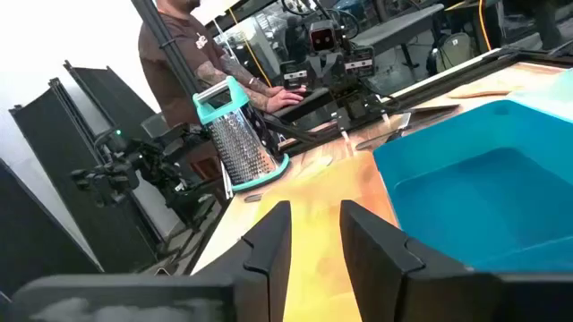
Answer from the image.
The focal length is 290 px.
Of the spot at 331,254 and the spot at 95,122, which is a longer way from the camera? Answer in a sentence. -> It's the spot at 95,122.
Depth-wise, how much farther is the spot at 43,170 than the spot at 551,198? (in m) Answer in a sentence. -> The spot at 43,170 is farther by 1.73 meters.
So how far away from us is the spot at 75,29 in this picture? (in m) Tell me briefly. -> Somewhere near 2.19 meters.
distance camera the spot at 14,33
(in m) Tell me briefly. -> 1.98 meters or so.
What distance is the spot at 91,216 from the camera at? (in m) Tell me briefly. -> 2.20 meters, roughly.
Measure the spot at 91,216 to the spot at 331,254, straight line. (in m) Answer in a sentence. -> The distance is about 2.43 meters.
What is the distance between the spot at 14,33 and the spot at 95,122, measured point to point? (in m) Tell me briefly. -> Around 0.79 meters.
